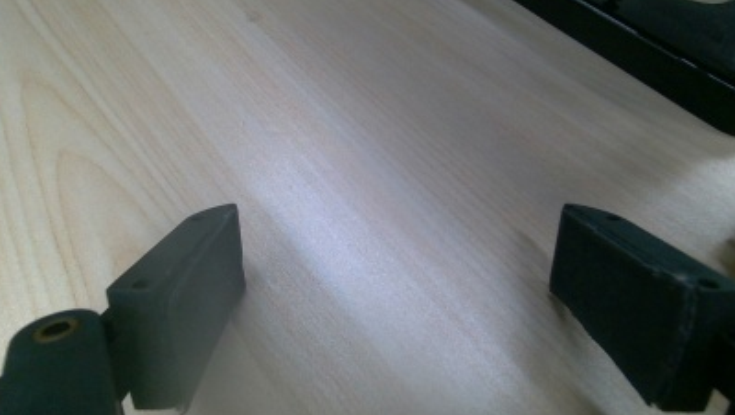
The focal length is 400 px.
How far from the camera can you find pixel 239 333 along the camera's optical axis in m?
0.097

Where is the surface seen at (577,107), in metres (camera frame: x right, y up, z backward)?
(0.069, 0.033, -0.130)

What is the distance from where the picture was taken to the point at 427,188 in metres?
0.117

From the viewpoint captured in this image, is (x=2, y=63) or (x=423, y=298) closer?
(x=423, y=298)

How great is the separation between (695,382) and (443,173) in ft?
0.240

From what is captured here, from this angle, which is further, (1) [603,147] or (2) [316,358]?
(1) [603,147]

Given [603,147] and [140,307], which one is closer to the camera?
[140,307]

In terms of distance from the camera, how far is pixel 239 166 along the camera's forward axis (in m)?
0.121

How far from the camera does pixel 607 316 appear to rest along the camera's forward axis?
0.075 metres

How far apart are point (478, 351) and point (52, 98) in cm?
15.7

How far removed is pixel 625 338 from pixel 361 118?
0.300 ft

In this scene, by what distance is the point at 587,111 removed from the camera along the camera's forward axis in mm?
130

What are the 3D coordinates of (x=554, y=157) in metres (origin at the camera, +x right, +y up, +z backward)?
(0.056, 0.015, -0.121)

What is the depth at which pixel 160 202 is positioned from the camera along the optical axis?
0.115 meters

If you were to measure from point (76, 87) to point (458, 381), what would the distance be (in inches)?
6.06

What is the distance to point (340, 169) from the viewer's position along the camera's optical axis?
12.0 cm

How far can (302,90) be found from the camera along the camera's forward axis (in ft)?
0.443

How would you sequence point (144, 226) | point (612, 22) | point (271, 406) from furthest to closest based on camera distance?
point (612, 22), point (144, 226), point (271, 406)

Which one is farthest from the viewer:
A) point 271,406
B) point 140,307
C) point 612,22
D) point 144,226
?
point 612,22

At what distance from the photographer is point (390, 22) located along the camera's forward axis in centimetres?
15.1

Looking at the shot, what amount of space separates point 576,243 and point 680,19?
10.6cm

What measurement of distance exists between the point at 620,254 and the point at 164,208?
4.41 inches

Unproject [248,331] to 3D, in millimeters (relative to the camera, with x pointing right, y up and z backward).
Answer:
(-29, -30, -97)
